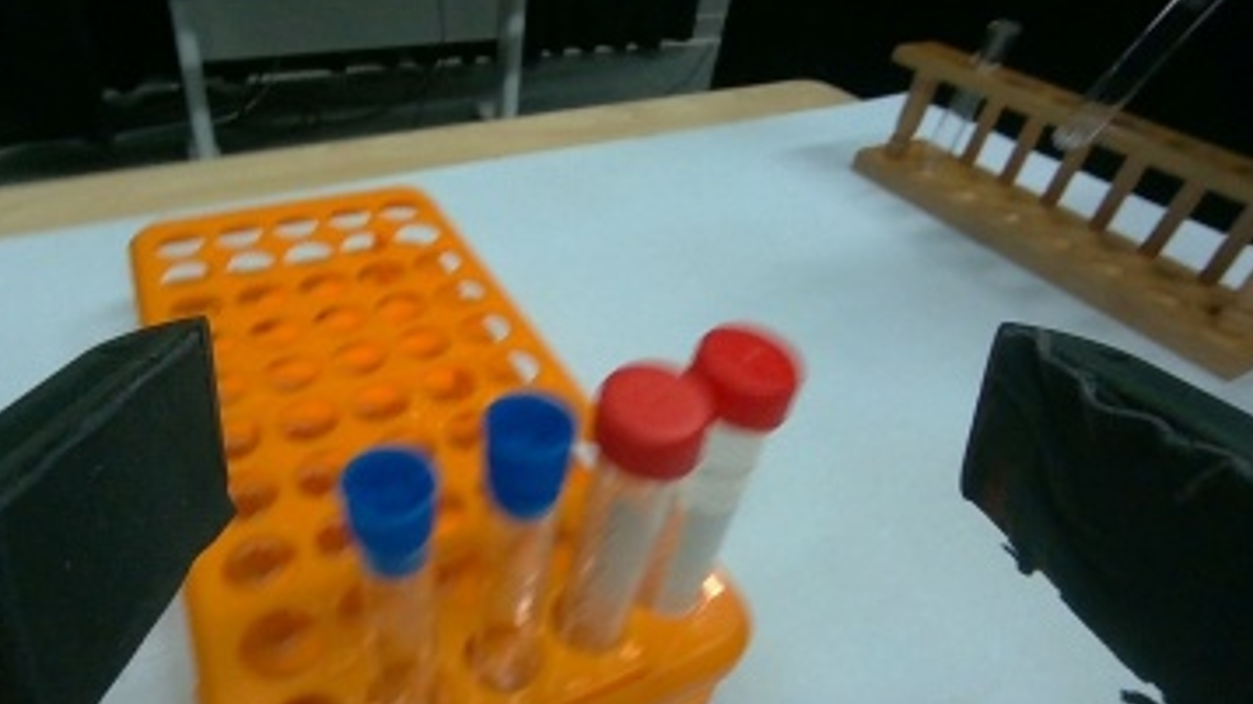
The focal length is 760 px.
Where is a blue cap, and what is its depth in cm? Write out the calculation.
Location: (390, 485)
Edge pixels: (388, 450), (388, 576)
Span in the image = 576 - 450 = 126 px
True span ≈ 2.1 cm
Depth = focal length * true span / span in the image = 760 * 2.1 / 126 = 12.7 cm
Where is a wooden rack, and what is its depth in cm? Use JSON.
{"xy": [1195, 309], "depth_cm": 38.4}
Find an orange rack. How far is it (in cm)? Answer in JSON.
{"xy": [376, 337], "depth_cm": 25.7}
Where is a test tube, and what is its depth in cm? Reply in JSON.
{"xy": [652, 411], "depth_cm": 13.3}
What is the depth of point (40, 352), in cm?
30.7
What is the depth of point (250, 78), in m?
2.08
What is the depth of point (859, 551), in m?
0.26
